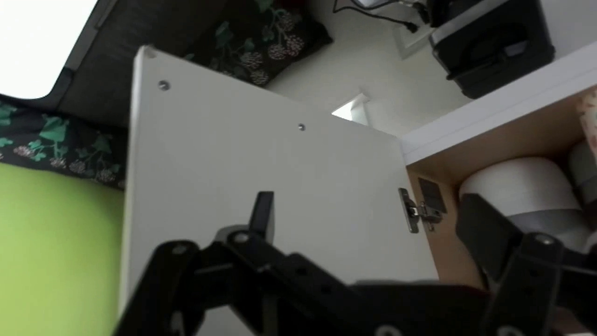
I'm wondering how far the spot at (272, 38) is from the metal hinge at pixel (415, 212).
approx 0.902 m
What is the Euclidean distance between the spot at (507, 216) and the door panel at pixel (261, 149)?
My estimate is 0.434 m.
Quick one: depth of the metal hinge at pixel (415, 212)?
0.484 m, roughly.
